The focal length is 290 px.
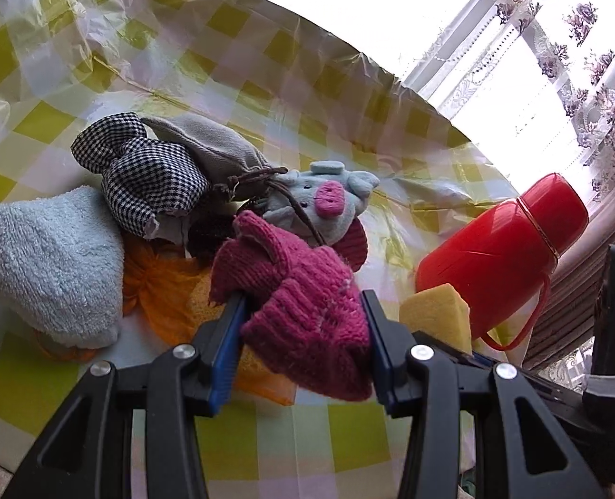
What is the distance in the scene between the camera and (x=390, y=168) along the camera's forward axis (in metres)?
0.533

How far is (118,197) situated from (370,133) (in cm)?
47.8

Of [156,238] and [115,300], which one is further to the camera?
[156,238]

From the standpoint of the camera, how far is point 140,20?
0.289m

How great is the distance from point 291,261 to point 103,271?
0.348ft

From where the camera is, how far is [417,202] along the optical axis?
51.1 centimetres

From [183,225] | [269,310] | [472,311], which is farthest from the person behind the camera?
[472,311]

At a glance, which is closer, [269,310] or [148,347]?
[269,310]

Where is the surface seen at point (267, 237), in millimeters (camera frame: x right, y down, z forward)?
(-16, -5, 114)

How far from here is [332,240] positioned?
0.206 m

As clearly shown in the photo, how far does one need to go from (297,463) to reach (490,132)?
2.772 feet

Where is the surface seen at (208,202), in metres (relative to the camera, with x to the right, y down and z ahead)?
(-0.068, -0.032, 0.193)

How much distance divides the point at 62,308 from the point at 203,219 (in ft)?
0.376

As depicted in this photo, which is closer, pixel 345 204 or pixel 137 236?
pixel 137 236

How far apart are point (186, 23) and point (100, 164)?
343 mm

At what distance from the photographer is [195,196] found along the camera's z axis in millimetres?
183

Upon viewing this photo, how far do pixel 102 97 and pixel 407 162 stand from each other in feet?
1.746

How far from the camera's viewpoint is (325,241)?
194 millimetres

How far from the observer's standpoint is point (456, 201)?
48.5 centimetres

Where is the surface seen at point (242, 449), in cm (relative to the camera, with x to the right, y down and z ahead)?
(-3.9, 12.4, 14.6)

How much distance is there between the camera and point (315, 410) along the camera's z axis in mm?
189

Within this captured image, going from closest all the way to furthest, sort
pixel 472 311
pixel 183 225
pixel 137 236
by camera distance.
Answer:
pixel 137 236 < pixel 183 225 < pixel 472 311

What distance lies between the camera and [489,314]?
11.31 inches
